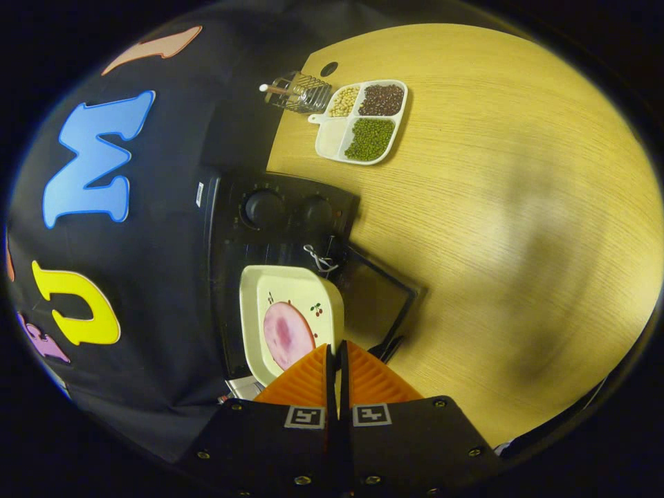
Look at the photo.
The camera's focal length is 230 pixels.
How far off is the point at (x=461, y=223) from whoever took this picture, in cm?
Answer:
Approximately 19.7 centimetres
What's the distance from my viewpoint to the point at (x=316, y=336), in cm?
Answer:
Approximately 15.6 centimetres
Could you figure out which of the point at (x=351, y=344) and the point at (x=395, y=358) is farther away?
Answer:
The point at (x=395, y=358)
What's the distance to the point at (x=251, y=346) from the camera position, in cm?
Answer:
Approximately 23.2 centimetres
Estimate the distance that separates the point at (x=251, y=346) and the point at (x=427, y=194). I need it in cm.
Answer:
Approximately 28.6 centimetres
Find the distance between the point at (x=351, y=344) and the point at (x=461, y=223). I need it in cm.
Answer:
Approximately 16.9 centimetres
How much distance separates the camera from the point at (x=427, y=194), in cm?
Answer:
Approximately 22.3 centimetres
